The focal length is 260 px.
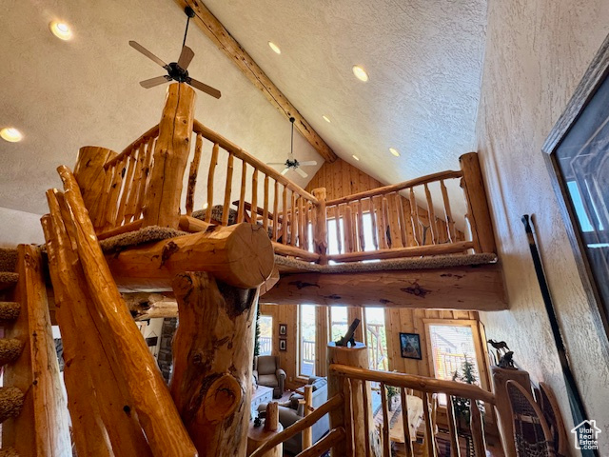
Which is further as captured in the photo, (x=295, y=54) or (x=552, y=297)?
(x=295, y=54)

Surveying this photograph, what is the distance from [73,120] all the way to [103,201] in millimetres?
2655

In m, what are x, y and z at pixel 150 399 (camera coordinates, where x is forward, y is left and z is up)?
(0.65, 0.39, -0.43)

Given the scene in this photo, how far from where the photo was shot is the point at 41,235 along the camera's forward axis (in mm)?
4793

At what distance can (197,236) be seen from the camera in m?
1.02

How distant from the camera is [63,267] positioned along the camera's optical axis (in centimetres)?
130

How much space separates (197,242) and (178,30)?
15.6 ft

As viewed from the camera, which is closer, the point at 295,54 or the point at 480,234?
the point at 480,234

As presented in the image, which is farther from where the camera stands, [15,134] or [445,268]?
[15,134]

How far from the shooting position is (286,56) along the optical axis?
13.3 feet

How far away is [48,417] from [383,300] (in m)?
2.09

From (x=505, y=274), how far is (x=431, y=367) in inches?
192

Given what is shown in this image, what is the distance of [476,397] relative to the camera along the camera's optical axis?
131cm

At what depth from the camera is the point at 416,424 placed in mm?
4125

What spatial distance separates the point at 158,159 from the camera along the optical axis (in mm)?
1600

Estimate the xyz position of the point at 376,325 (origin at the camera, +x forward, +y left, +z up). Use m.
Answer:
(6.68, -1.84, -2.48)

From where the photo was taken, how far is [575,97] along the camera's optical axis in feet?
2.03

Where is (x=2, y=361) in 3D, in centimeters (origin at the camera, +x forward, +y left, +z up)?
(114, 132, -58)

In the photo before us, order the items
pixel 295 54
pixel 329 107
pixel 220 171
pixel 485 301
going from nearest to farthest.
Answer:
1. pixel 485 301
2. pixel 295 54
3. pixel 329 107
4. pixel 220 171

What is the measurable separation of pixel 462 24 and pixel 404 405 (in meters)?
2.42

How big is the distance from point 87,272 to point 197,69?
476 centimetres

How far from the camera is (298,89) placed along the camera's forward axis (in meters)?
5.04

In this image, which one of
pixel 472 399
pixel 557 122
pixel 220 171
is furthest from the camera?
pixel 220 171
